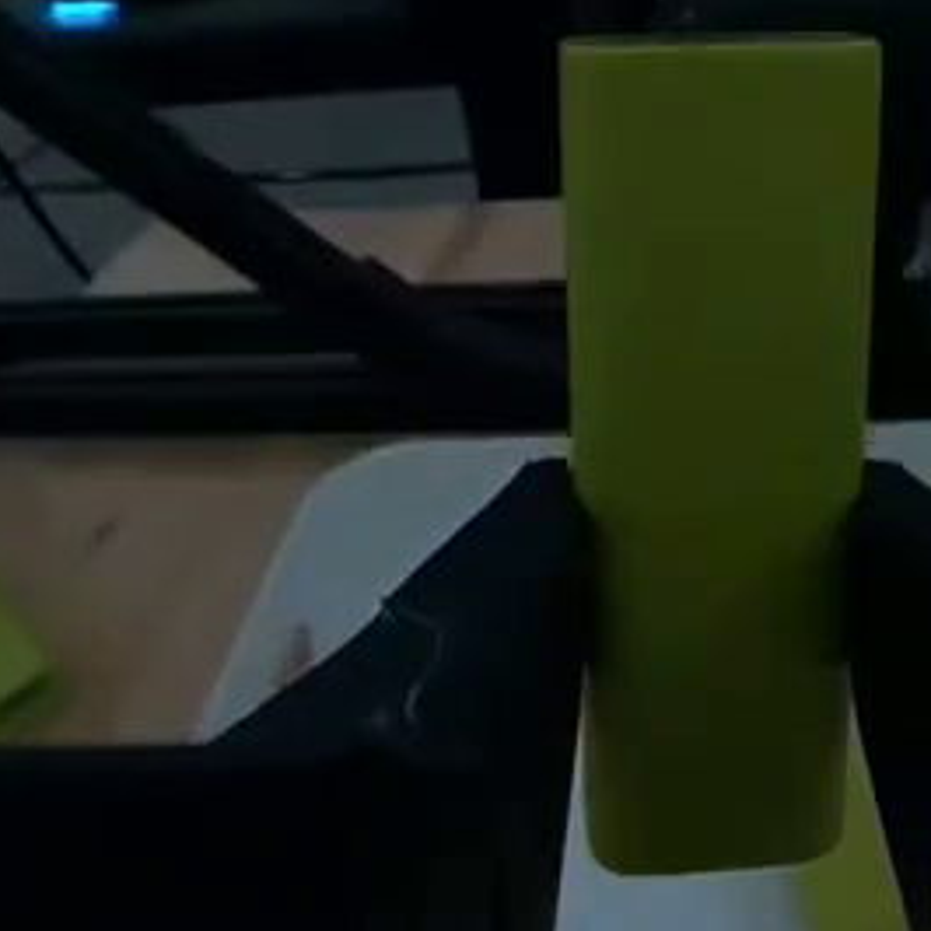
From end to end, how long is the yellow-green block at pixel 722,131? about 7.2 centimetres
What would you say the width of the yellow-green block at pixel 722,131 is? about 2.4 centimetres
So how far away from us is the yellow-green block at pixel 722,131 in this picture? about 8.9 centimetres
